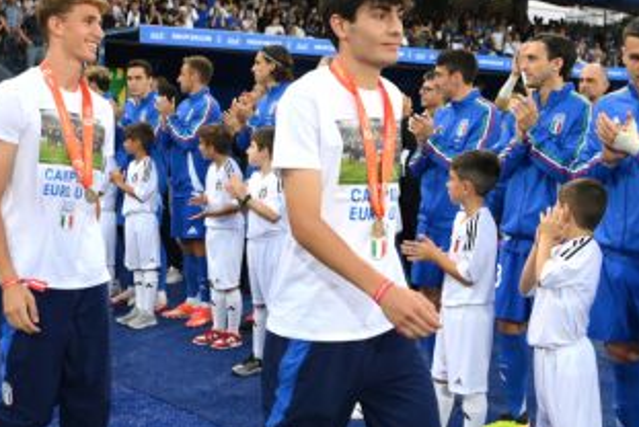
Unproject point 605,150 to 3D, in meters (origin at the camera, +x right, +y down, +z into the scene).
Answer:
(1.31, -0.29, 4.23)

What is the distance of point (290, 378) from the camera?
3005mm

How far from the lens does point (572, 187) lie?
426 centimetres

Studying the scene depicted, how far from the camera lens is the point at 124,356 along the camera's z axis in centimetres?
737

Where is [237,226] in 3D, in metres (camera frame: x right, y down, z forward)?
(-0.65, 0.11, 7.56)

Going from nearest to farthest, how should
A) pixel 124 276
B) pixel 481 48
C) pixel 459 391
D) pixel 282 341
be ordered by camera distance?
pixel 282 341 < pixel 459 391 < pixel 124 276 < pixel 481 48

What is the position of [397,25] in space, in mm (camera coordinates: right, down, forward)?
(258, -613, 3085)

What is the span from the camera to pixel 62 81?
381 centimetres

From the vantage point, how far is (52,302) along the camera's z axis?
12.2 ft

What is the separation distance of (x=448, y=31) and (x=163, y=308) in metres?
21.8

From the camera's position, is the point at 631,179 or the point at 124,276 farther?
the point at 124,276

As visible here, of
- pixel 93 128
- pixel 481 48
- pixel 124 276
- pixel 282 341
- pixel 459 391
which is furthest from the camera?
pixel 481 48

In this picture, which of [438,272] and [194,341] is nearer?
[438,272]

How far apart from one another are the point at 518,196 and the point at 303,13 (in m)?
22.6

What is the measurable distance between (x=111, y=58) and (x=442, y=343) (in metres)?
12.0

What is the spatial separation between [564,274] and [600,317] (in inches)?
12.6

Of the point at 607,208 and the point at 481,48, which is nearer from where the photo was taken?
the point at 607,208

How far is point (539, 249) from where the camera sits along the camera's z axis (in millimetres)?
4140

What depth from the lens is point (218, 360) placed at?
722cm

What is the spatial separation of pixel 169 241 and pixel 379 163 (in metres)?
7.69

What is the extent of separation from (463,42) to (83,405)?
26000 mm

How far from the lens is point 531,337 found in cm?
426

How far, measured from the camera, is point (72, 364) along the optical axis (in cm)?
379
